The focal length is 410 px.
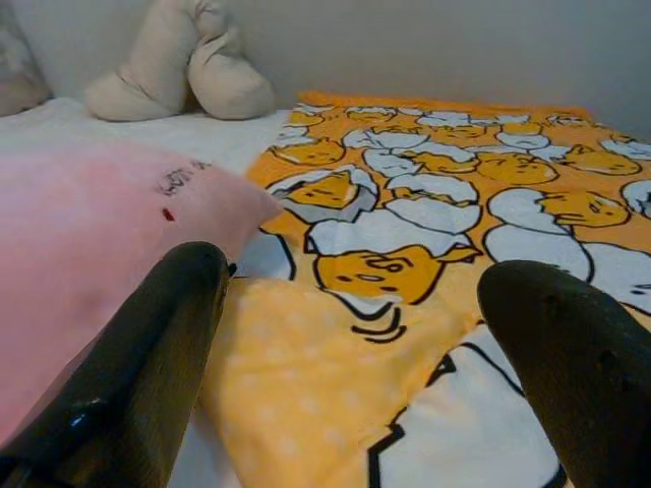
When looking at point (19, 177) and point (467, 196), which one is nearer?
point (19, 177)

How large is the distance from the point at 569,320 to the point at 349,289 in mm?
345

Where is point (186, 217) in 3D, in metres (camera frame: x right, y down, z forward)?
(-0.093, -0.017, 0.286)

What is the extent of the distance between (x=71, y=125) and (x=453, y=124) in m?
0.934

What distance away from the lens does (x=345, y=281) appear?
43.2cm

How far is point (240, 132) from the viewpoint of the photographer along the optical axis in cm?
96.9

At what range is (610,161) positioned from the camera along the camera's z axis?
784mm

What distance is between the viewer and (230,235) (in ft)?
1.100

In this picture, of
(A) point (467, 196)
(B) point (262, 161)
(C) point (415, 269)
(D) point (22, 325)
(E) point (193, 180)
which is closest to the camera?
(D) point (22, 325)

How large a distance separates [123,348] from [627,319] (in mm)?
81

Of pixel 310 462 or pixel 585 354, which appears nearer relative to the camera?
pixel 585 354

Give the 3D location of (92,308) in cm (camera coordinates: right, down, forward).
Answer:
(-12.0, 3.4, 21.7)

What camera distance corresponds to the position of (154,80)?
1.071m

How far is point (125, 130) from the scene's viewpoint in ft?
3.250

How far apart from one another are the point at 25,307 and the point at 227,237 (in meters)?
0.147

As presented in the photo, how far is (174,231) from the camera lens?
27.1cm

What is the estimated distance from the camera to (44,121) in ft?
3.516
